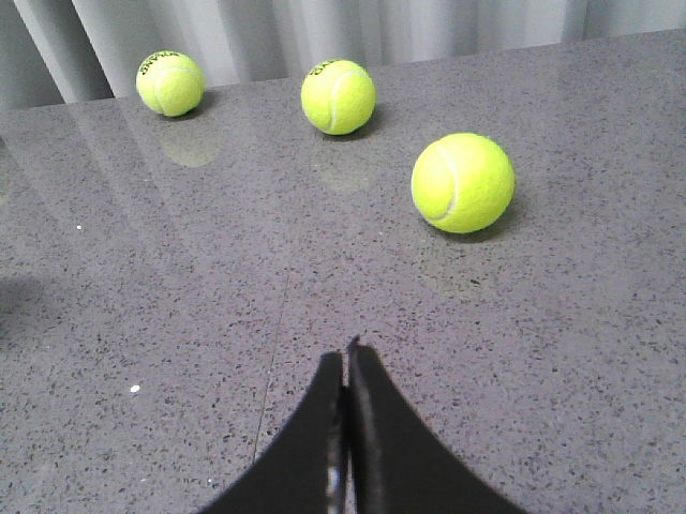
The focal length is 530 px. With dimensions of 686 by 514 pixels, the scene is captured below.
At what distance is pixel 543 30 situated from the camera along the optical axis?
597 millimetres

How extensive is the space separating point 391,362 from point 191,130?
37.0 cm

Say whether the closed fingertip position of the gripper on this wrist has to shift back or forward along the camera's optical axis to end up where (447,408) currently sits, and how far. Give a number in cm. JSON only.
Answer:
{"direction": "forward", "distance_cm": 15.2}

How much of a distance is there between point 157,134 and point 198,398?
1.151 ft

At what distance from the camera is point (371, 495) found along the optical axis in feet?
0.23

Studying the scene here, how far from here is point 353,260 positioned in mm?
363

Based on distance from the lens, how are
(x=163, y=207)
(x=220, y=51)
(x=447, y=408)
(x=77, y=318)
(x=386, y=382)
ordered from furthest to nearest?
(x=220, y=51) > (x=163, y=207) > (x=77, y=318) > (x=447, y=408) > (x=386, y=382)

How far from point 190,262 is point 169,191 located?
0.11m

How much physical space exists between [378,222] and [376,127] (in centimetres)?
14.5

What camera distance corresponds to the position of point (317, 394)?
92mm

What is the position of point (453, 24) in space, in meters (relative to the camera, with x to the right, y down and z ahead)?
(0.129, -0.249, 0.599)

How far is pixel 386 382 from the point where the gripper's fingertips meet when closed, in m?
0.02

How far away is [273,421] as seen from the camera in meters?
0.28

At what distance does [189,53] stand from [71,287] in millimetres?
349

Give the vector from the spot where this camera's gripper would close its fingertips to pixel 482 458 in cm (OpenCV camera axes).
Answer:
(6.3, 6.7, 13.0)

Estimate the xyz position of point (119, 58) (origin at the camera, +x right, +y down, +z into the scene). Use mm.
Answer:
(-258, -218, 623)

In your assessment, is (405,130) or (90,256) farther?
(405,130)

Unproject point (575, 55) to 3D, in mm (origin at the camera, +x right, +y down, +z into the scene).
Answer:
(246, -198, 557)

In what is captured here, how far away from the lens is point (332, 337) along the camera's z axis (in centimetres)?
31.3

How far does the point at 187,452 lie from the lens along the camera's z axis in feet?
0.89

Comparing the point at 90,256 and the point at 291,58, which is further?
the point at 291,58

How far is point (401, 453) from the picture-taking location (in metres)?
0.07

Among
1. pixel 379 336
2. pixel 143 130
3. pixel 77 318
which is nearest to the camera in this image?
pixel 379 336

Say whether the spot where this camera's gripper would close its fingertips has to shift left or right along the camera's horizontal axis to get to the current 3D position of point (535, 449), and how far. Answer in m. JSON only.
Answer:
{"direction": "right", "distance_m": 0.088}

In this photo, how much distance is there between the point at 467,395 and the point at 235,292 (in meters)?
0.17

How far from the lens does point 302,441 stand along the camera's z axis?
78mm
